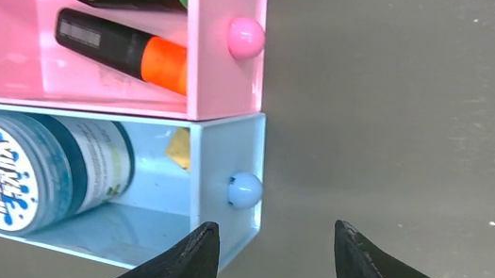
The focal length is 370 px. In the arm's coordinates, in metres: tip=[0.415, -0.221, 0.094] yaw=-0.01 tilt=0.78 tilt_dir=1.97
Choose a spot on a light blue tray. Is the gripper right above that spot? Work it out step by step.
Light blue tray: pixel (168, 200)
Spot straight below the gripper: (320, 198)
Offset right in the picture ≈ -0.101 m
Offset up in the picture ≈ -0.007 m
Picture right, in the arm's axes = (cos(yaw), sin(yaw)) = (cos(-0.01), sin(-0.01)) = (1.000, -0.010)
Picture up, in the arm's axes = (-sin(yaw), cos(yaw)) = (0.010, 1.000)
Move = offset right * picture right + offset up * picture up = -0.101 * (1.000, -0.010) + (-0.007) * (0.010, 1.000) = (-0.101, -0.006) m
New position = tip + move = (0.415, -0.221) + (-0.101, -0.006) = (0.314, -0.227) m
Distance to move = sqrt((-0.101)^2 + (-0.006)^2) = 0.101 m
Lined up (within 0.02 m)? 0.101 >= 0.02, so no
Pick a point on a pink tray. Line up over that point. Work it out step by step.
Pink tray: pixel (17, 65)
Spot straight below the gripper: (320, 198)
Offset right in the picture ≈ -0.195 m
Offset up in the picture ≈ 0.082 m
Picture right, in the arm's axes = (cos(yaw), sin(yaw)) = (cos(-0.01), sin(-0.01)) = (1.000, -0.010)
Picture up, in the arm's axes = (-sin(yaw), cos(yaw)) = (0.010, 1.000)
Move = offset right * picture right + offset up * picture up = -0.195 * (1.000, -0.010) + 0.082 * (0.010, 1.000) = (-0.194, 0.084) m
New position = tip + move = (0.415, -0.221) + (-0.194, 0.084) = (0.221, -0.137) m
Distance to move = sqrt((-0.194)^2 + 0.084^2) = 0.211 m
Lined up before the move (within 0.02 m)? 0.211 >= 0.02, so no
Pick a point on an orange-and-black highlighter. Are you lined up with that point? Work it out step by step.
Orange-and-black highlighter: pixel (142, 56)
Spot straight below the gripper: (320, 198)
Offset right in the picture ≈ -0.098 m
Offset up in the picture ≈ 0.082 m
Picture right, in the arm's axes = (cos(yaw), sin(yaw)) = (cos(-0.01), sin(-0.01)) = (1.000, -0.010)
Picture up, in the arm's axes = (-sin(yaw), cos(yaw)) = (0.010, 1.000)
Move = offset right * picture right + offset up * picture up = -0.098 * (1.000, -0.010) + 0.082 * (0.010, 1.000) = (-0.097, 0.083) m
New position = tip + move = (0.415, -0.221) + (-0.097, 0.083) = (0.318, -0.138) m
Distance to move = sqrt((-0.097)^2 + 0.083^2) = 0.128 m
Lined up (within 0.02 m)? 0.128 >= 0.02, so no
